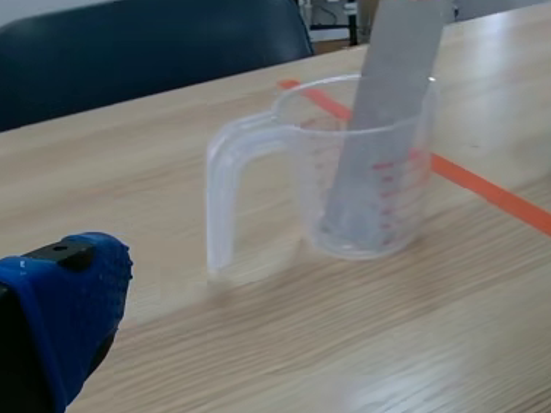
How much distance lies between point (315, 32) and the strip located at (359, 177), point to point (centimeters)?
233.7 cm

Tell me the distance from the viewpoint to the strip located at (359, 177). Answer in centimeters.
29.2 cm

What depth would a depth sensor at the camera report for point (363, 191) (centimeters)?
29.8 cm

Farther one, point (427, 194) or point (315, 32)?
point (315, 32)

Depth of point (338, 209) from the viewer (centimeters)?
31.0 cm

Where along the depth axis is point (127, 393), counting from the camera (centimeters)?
26.0 cm

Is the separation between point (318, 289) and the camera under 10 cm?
no

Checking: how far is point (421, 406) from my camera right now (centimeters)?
23.3 cm

